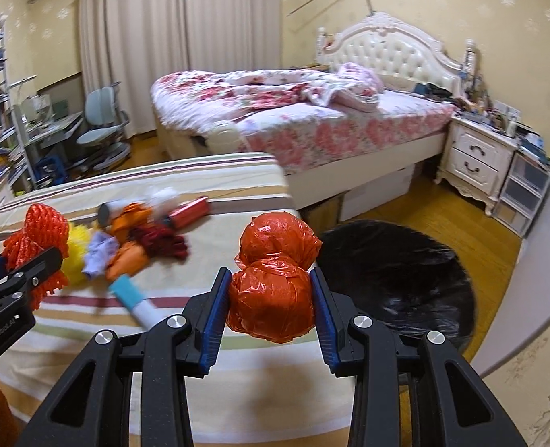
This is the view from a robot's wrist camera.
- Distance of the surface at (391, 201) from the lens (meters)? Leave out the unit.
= 1.42
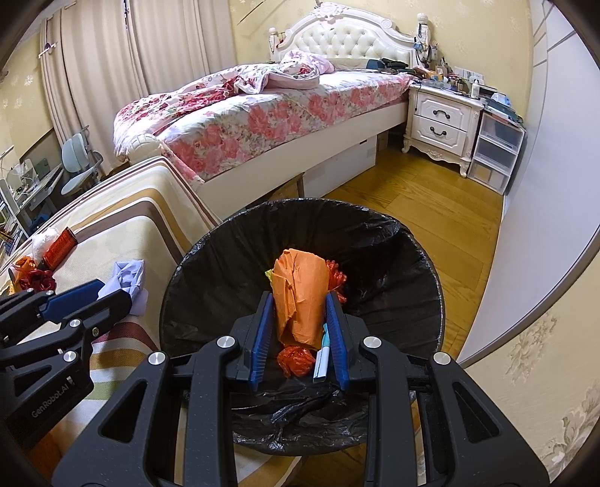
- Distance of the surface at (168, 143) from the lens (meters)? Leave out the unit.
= 0.51
